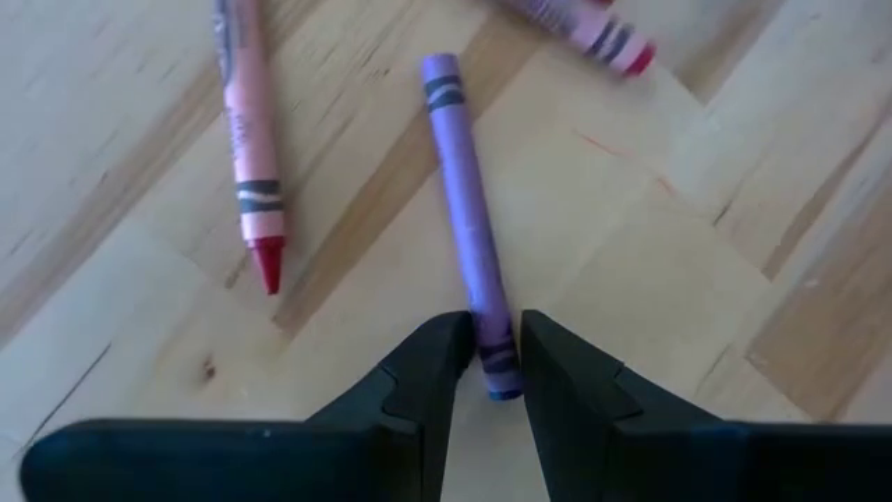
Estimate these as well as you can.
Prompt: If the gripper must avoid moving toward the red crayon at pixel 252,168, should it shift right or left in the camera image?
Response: Right.

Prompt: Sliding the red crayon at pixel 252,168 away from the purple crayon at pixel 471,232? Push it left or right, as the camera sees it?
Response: Left.

